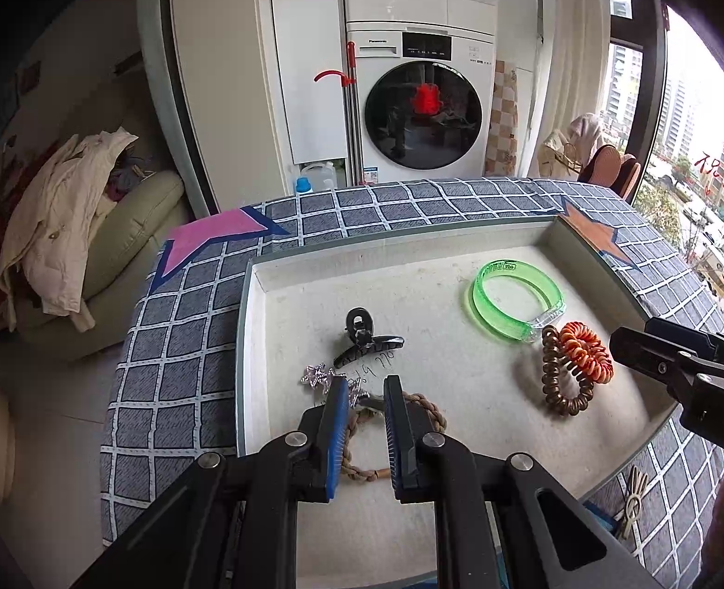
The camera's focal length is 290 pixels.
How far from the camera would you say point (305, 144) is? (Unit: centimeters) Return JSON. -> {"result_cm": 107.9}
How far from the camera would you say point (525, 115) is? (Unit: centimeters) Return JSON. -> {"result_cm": 108.2}
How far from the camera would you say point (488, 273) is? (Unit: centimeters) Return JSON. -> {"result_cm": 21.7}
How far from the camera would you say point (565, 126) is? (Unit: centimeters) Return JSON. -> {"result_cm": 74.6}
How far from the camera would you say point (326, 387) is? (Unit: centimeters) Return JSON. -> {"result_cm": 16.5}
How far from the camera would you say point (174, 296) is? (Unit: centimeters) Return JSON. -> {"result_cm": 24.0}
